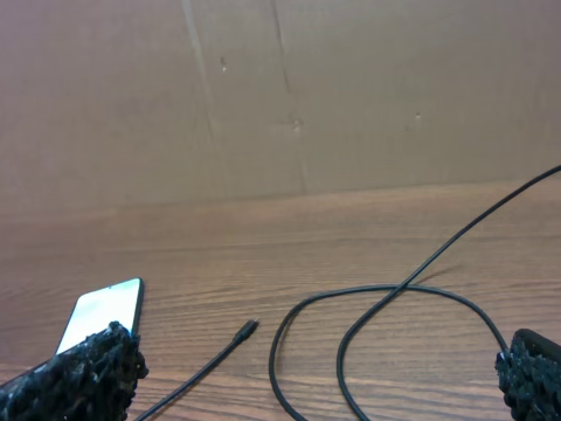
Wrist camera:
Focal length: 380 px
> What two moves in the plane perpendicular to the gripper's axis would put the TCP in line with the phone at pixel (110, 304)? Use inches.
left by 9.8; down by 8.1
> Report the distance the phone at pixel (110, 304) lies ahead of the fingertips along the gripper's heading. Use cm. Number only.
27.2
